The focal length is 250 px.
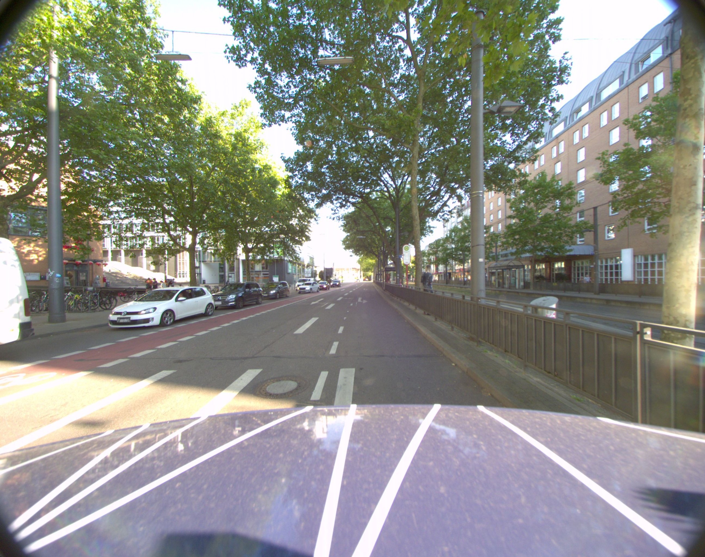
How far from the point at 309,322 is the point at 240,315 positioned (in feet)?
16.6

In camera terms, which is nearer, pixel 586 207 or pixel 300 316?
pixel 300 316

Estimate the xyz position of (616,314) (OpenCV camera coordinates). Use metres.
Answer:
(11.61, 1.48, 10.94)

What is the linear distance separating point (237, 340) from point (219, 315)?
666 cm

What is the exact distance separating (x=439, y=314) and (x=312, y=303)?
11849mm

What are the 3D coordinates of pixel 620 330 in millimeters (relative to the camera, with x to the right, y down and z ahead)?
(8457, 1550, 7840)

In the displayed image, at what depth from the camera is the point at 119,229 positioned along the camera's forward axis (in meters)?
19.3

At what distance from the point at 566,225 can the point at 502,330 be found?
2523 centimetres

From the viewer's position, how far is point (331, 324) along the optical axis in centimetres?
923

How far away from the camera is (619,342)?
84.9 inches

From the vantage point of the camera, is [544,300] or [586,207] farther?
[586,207]

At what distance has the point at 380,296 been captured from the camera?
22.8 m

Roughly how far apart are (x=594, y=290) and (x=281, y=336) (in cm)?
2199

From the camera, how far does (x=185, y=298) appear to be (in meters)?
10.7

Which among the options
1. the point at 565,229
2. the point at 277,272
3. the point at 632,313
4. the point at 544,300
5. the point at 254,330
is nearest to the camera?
the point at 254,330

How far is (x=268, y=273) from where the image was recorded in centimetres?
6036

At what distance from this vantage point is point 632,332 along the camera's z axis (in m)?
7.51

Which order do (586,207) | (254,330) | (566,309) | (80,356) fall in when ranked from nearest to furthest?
(80,356), (254,330), (566,309), (586,207)

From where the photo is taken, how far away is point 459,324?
5750 millimetres

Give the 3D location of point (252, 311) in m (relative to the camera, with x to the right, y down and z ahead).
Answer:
(-5.80, 1.72, 14.14)

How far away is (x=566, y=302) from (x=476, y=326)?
15708 mm

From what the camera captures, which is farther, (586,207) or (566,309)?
(586,207)

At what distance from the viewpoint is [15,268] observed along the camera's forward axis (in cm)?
522
